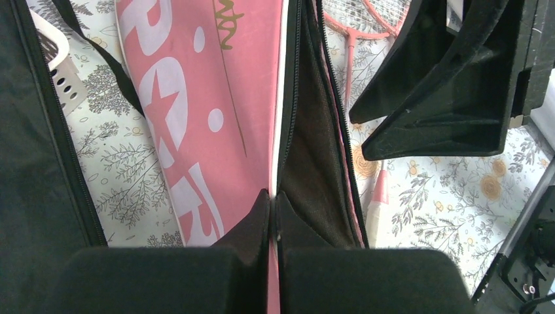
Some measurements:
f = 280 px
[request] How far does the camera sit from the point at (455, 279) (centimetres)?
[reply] I'd estimate 3.2 cm.
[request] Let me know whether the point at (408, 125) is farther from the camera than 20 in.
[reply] no
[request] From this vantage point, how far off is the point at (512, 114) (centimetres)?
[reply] It's 16.5 cm away.
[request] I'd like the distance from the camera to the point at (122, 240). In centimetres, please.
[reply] I'd say 28.0 cm.
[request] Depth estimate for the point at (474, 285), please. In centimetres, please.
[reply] Somewhere near 38.1 cm.
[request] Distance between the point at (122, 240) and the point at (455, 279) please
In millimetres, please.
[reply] Estimated: 313 mm.
